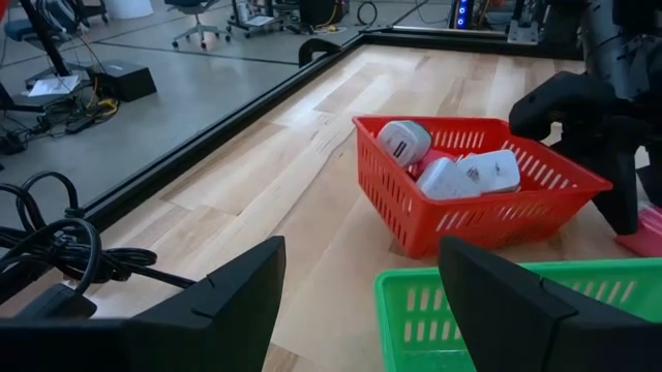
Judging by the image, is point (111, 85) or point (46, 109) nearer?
point (46, 109)

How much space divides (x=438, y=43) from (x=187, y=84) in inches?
105.81

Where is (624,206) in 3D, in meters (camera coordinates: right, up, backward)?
(0.201, -0.012, -0.229)

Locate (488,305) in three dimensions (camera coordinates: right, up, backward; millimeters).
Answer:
(36, -27, -78)

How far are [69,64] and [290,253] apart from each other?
12.383 ft

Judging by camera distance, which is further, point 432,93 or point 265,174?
point 432,93

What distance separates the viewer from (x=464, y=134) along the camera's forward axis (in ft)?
0.969

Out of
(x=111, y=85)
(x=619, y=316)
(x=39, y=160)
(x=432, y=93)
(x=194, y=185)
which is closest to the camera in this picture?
(x=619, y=316)

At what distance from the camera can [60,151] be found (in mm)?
2052

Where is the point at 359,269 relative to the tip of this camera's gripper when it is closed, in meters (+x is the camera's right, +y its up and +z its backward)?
(0.009, -0.039, -0.135)

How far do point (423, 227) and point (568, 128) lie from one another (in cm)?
15.1

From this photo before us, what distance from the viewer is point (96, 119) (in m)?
2.389

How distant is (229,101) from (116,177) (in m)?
1.003

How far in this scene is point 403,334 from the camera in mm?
185

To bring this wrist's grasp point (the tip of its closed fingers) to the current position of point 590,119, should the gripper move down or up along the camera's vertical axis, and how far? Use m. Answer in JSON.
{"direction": "up", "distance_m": 0.069}

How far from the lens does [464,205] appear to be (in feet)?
0.659

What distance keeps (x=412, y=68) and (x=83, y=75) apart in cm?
330.5

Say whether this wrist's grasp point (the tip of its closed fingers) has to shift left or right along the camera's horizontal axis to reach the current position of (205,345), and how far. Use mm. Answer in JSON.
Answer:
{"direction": "left", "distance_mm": 31}

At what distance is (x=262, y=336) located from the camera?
8.3 cm

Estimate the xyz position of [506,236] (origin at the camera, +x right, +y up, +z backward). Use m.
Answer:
(0.124, -0.034, -0.239)

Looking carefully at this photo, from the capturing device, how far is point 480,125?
29.4 centimetres

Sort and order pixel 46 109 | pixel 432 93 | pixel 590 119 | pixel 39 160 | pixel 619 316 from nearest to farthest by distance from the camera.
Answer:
1. pixel 619 316
2. pixel 590 119
3. pixel 432 93
4. pixel 39 160
5. pixel 46 109

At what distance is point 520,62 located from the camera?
58.7 cm

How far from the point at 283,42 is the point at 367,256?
12.870 ft

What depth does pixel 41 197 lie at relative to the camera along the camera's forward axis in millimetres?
1650

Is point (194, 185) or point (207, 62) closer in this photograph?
point (194, 185)

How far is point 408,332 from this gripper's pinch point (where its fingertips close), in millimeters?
101
